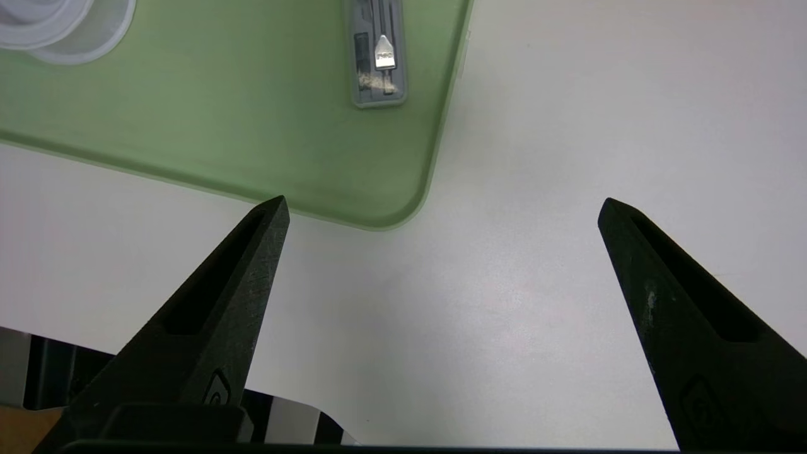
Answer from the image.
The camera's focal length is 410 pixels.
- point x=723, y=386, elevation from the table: 21.5 cm
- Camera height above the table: 28.0 cm
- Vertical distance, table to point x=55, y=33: 3.5 cm
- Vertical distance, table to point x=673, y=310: 20.0 cm
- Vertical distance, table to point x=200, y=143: 0.0 cm
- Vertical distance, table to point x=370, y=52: 1.5 cm
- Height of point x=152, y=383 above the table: 22.3 cm
